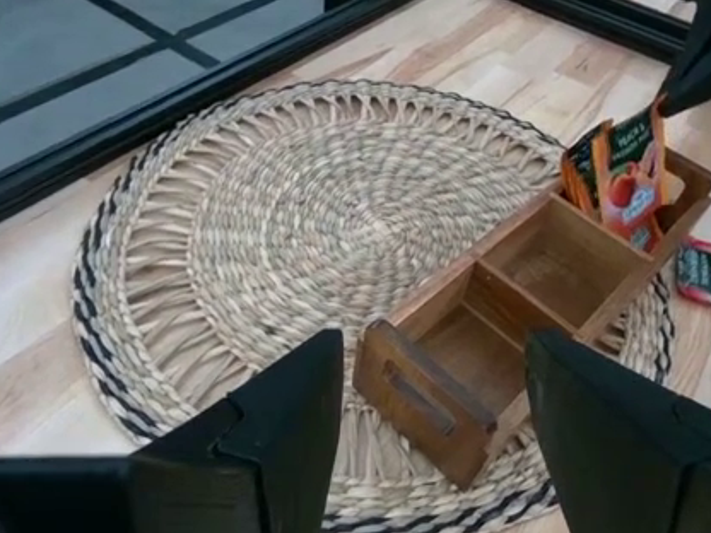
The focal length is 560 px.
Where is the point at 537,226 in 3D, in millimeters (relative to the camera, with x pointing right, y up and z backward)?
(113, 25, -339)

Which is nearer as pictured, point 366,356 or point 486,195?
point 366,356

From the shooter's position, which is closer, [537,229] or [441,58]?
[537,229]

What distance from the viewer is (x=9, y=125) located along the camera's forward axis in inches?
68.36

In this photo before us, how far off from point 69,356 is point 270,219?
0.14 metres

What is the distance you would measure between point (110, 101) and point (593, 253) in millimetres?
1870

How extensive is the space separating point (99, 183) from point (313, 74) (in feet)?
0.69

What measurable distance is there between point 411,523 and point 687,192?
261mm

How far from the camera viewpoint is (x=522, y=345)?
30.2cm

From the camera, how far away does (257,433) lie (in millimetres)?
66

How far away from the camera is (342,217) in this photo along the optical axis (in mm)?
375

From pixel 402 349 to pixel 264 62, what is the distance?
335 millimetres

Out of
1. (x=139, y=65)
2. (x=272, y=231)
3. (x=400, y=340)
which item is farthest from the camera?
(x=139, y=65)

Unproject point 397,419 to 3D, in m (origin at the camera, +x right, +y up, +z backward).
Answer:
(0.021, -0.076, -0.275)

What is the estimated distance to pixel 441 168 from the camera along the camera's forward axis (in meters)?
0.42

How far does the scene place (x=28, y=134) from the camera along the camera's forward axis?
171.2 cm

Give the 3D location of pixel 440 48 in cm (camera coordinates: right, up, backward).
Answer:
(8.4, 21.7, -54.3)

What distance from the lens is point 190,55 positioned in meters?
2.06

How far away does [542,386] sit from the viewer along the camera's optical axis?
9.4cm

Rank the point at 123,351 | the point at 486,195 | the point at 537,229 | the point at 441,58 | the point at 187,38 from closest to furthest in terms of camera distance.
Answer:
the point at 123,351
the point at 537,229
the point at 486,195
the point at 441,58
the point at 187,38

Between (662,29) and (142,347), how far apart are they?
0.61 m

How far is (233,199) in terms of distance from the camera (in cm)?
38.1

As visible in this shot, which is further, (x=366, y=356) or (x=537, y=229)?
(x=537, y=229)
